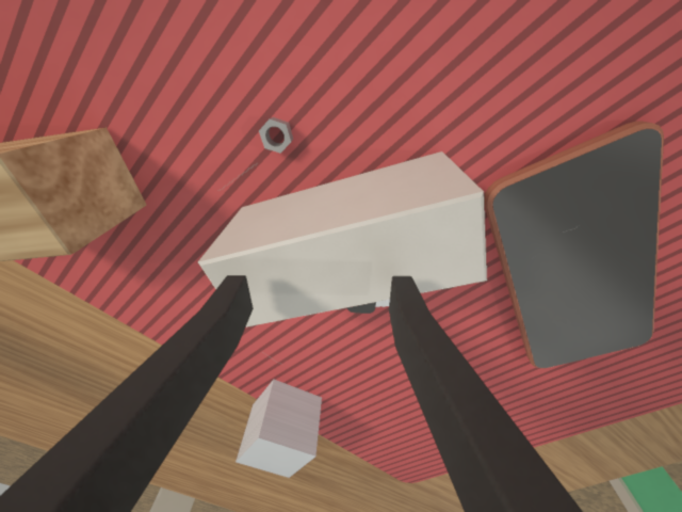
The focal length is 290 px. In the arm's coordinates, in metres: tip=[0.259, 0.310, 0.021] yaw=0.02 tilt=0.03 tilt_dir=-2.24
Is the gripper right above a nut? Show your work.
Nut: pixel (268, 138)
Going straight down, the gripper lands at: (322, 278)
Gap right in the image ≈ -0.028 m
Gap up in the image ≈ 0.042 m
Image right, in the arm's axes = (cos(yaw), sin(yaw)) = (cos(0.02), sin(0.02)) = (1.000, 0.020)
Image up, in the arm's axes = (-sin(yaw), cos(yaw)) = (-0.020, 1.000)
Move = gap right × image right + gap up × image up = -0.028 × (1.000, 0.020) + 0.042 × (-0.020, 1.000) = (-0.029, 0.041) m
New position = tip + move = (0.259, 0.310) + (-0.029, 0.041) = (0.230, 0.351) m
Distance to move = √((-0.029)² + 0.041²) = 0.050 m
Lined up (within 0.02 m)? 0.050 ≥ 0.02, so no
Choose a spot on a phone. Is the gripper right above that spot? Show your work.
Phone: pixel (582, 244)
Going straight down, the gripper lands at: (322, 278)
Gap right in the image ≈ 0.132 m
Gap up in the image ≈ -0.011 m, ignoring height (the point only appears above the landing spot because of the viewpoint)
Image right, in the arm's axes = (cos(yaw), sin(yaw)) = (cos(0.02), sin(0.02)) = (1.000, 0.020)
Image up, in the arm's axes = (-sin(yaw), cos(yaw)) = (-0.020, 1.000)
Move = gap right × image right + gap up × image up = 0.132 × (1.000, 0.020) + (-0.011) × (-0.020, 1.000) = (0.132, -0.008) m
New position = tip + move = (0.259, 0.310) + (0.132, -0.008) = (0.391, 0.302) m
Distance to move = √(0.132² + (-0.008)²) = 0.132 m
Lined up (within 0.02 m)? 0.132 ≥ 0.02, so no
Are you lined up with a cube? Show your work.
Cube: pixel (281, 430)
Going straight down, the gripper lands at: (322, 278)
Gap right in the image ≈ -0.039 m
Gap up in the image ≈ -0.155 m
Image right, in the arm's axes = (cos(yaw), sin(yaw)) = (cos(0.02), sin(0.02)) = (1.000, 0.020)
Image up, in the arm's axes = (-sin(yaw), cos(yaw)) = (-0.020, 1.000)
Move = gap right × image right + gap up × image up = -0.039 × (1.000, 0.020) + (-0.155) × (-0.020, 1.000) = (-0.036, -0.156) m
New position = tip + move = (0.259, 0.310) + (-0.036, -0.156) = (0.223, 0.154) m
Distance to move = √((-0.036)² + (-0.156)²) = 0.160 m
Lined up (within 0.02 m)? 0.160 ≥ 0.02, so no
